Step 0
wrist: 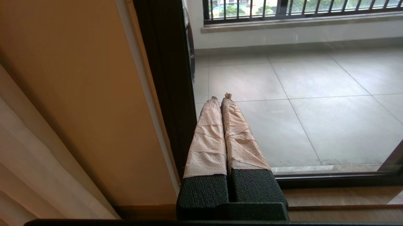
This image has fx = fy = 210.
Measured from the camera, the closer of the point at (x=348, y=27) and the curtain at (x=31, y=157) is the curtain at (x=31, y=157).
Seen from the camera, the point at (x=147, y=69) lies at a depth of 48.2 cm.
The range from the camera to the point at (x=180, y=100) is 57.4 cm.
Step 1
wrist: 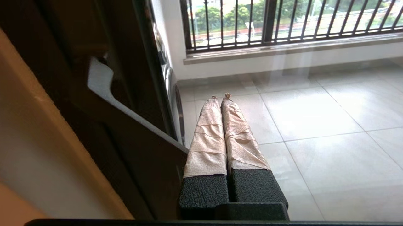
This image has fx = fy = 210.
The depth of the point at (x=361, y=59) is 204.9 cm.
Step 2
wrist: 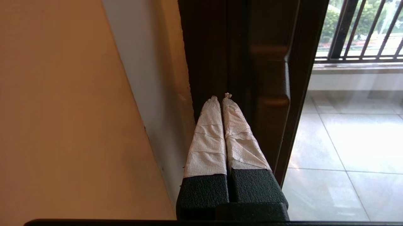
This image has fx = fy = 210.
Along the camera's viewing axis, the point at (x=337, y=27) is 167.7 cm out.
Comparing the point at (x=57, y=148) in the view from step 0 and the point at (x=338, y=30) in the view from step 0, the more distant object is the point at (x=338, y=30) in the view from step 0.
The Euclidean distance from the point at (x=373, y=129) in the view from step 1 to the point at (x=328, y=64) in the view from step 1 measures 87.2 cm.
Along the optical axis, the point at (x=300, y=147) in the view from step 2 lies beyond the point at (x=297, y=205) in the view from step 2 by 33.6 cm.
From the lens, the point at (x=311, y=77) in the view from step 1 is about 205.7 cm away.
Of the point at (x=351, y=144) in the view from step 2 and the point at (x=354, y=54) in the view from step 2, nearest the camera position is the point at (x=351, y=144) in the view from step 2.
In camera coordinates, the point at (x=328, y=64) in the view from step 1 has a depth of 208.7 cm.
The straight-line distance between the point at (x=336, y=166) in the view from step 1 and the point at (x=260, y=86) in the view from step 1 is 98.1 cm.
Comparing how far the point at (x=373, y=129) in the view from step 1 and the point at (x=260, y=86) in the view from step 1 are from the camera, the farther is the point at (x=260, y=86) in the view from step 1.
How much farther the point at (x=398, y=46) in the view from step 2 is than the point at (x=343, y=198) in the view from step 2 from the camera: 51.7 cm.
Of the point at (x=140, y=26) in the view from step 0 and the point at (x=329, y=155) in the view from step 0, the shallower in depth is the point at (x=140, y=26) in the view from step 0.
